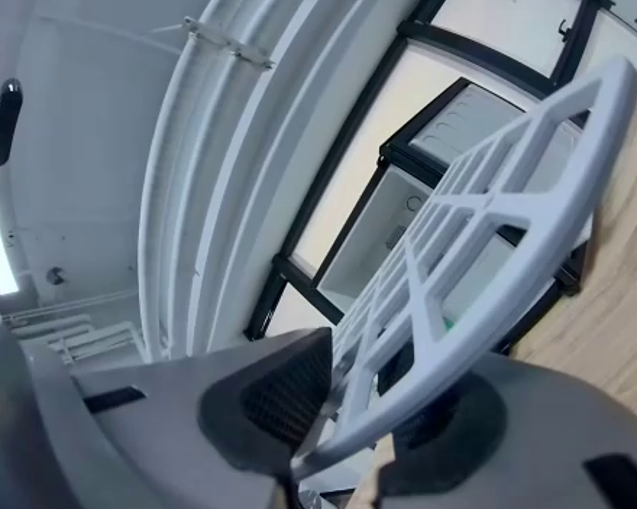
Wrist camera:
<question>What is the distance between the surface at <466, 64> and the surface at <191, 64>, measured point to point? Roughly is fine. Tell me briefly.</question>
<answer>122 cm or so.</answer>
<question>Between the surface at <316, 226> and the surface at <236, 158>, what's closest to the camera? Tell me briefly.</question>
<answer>The surface at <236, 158>.</answer>
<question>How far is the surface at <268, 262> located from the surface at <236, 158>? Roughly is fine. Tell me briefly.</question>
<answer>Around 74 cm, point to point.</answer>
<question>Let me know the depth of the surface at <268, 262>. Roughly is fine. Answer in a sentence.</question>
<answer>Its depth is about 154 cm.</answer>
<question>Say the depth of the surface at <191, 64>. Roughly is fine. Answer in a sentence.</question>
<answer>It's 56 cm away.</answer>
